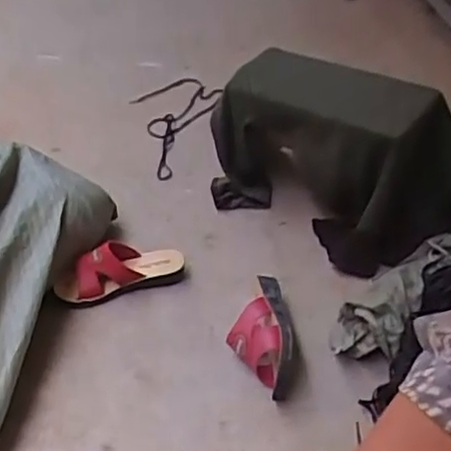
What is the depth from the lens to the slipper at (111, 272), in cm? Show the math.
Edge pixels: (53, 289), (183, 254)
True span parallel to the image plane ≈ 24.2 cm
Span in pixels = √((183 − 53)² + (289 − 254)²) = 135 px
Focal length ≈ 660 px
Depth = focal length × true span ÷ span in pixels = 660 × 24.2 ÷ 135 = 118.3 cm
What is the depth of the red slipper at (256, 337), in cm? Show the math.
Edge pixels: (273, 276), (273, 400)
True span parallel to the image plane ≈ 19.0 cm
Span in pixels = 400 − 276 = 124 px
Depth = focal length × true span ÷ span in pixels = 660 × 19.0 ÷ 124 = 101.1 cm
